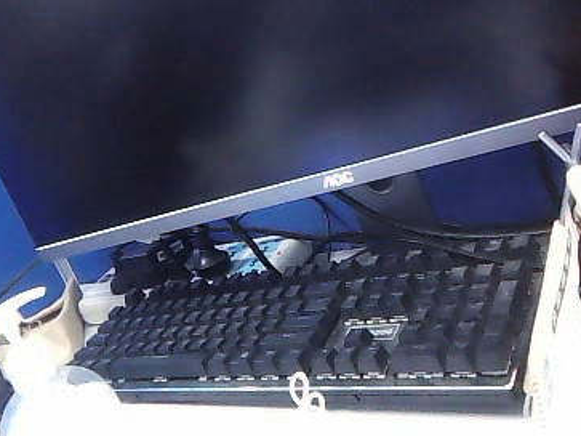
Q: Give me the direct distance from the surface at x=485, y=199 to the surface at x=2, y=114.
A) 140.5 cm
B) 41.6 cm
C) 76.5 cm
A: B
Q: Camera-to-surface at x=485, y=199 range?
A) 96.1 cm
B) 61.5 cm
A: B
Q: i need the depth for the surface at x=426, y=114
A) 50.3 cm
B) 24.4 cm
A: A
